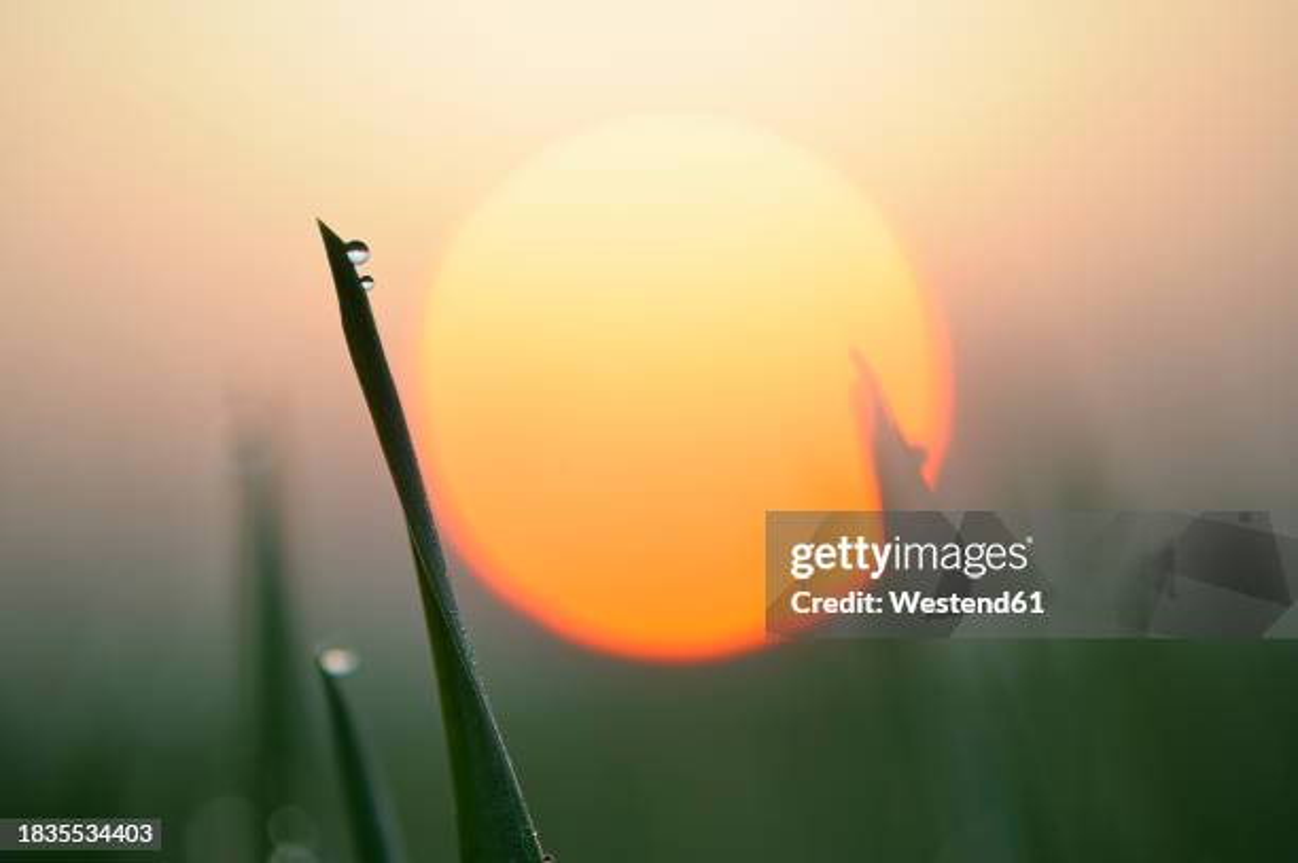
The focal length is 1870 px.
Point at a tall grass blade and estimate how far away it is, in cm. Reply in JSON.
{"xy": [266, 632], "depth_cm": 18.5}
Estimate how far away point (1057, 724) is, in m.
0.24
